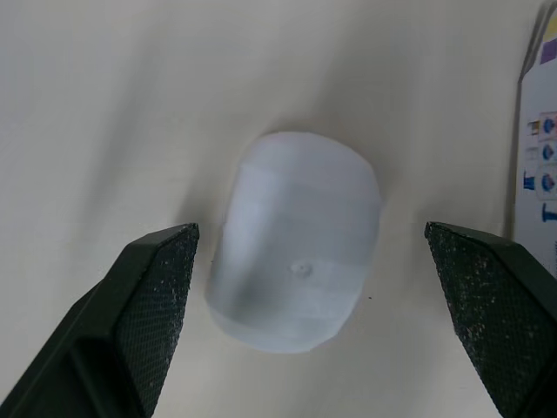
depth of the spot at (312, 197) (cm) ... 8.8
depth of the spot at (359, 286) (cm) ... 9.6
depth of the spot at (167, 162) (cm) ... 11.4
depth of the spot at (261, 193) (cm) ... 8.8
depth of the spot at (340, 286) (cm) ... 9.2
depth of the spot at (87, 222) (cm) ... 11.3
